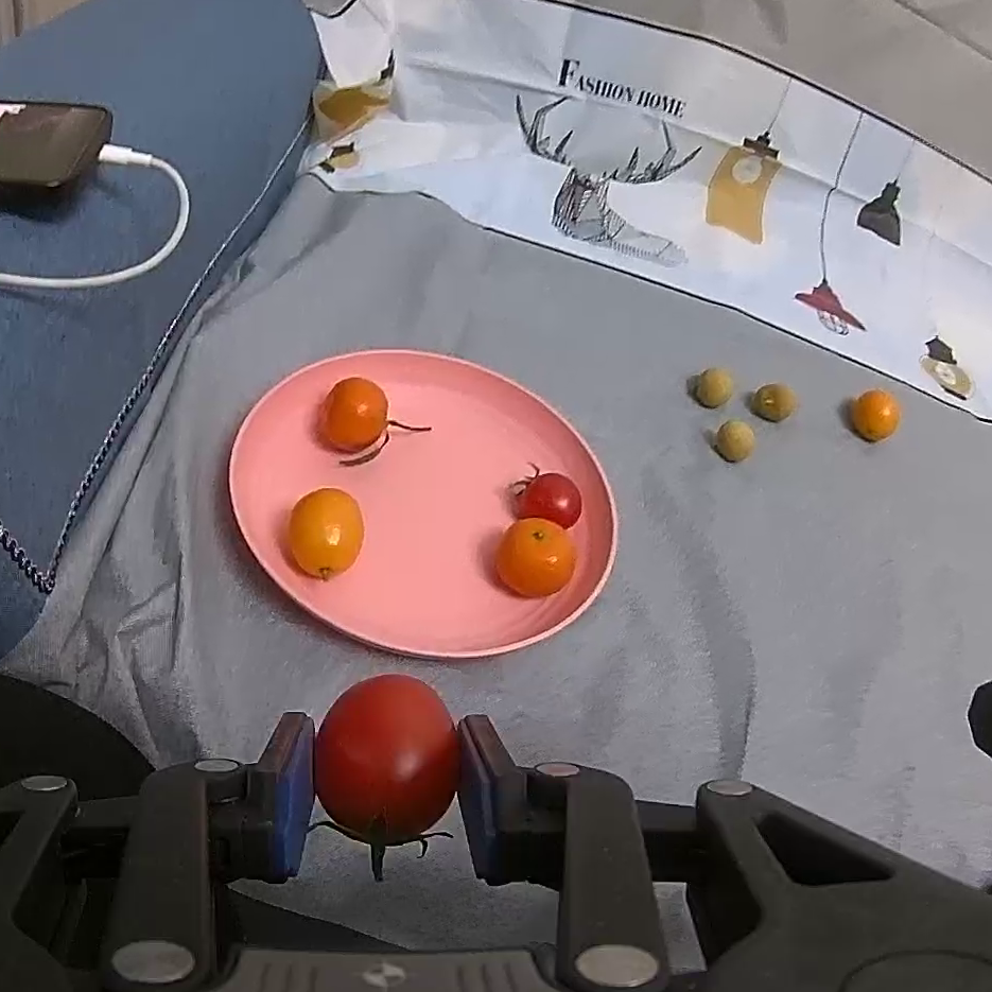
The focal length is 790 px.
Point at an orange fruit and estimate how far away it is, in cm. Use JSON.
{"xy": [875, 414], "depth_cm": 51.0}
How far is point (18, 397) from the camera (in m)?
0.266
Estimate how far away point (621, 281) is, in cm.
58.3
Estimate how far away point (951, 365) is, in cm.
61.0
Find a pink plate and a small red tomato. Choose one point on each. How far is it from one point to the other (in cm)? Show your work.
Pink plate: pixel (411, 624), depth: about 36.3 cm
Small red tomato: pixel (547, 500), depth: about 40.1 cm
Gap across the image: about 9.3 cm
Depth gap = 40.1 - 36.3 = 3.8 cm
Distance = sqrt(gap across the image^2 + depth gap^2) = sqrt(9.3^2 + 3.8^2) = 10.0 cm
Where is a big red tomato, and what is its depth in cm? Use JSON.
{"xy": [387, 753], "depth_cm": 12.9}
